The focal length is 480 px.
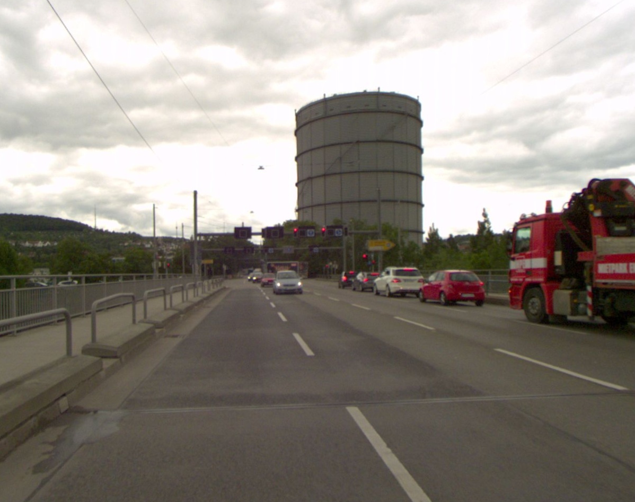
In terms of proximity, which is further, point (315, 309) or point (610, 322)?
point (315, 309)

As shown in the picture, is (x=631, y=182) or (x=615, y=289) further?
(x=631, y=182)

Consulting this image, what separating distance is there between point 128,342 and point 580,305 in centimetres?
1050

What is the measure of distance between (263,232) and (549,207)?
3844cm

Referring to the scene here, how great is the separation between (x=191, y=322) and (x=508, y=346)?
9.59 metres

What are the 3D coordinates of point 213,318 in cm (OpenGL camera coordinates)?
(-375, -237, -1638)

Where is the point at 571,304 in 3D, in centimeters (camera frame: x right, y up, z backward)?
(599, -133, -1271)

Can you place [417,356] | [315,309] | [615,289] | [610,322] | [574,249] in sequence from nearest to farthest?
[417,356] → [615,289] → [574,249] → [610,322] → [315,309]

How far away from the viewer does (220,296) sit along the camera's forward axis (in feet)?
102

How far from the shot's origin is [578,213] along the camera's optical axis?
1277cm

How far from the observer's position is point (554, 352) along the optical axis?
9335mm

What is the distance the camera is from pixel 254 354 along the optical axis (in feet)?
29.4

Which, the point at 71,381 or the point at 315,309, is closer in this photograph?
the point at 71,381

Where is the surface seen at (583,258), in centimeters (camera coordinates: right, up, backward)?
(594, -20, -1212)

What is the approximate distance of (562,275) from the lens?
1338 centimetres

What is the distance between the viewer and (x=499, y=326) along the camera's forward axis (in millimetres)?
13429

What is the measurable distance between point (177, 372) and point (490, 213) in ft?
165

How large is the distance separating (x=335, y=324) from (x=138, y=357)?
243 inches

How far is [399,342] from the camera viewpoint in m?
10.3

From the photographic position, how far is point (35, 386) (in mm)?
5245

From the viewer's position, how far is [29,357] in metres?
7.94

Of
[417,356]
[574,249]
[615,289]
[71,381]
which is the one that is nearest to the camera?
[71,381]

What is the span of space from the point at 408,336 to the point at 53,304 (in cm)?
890
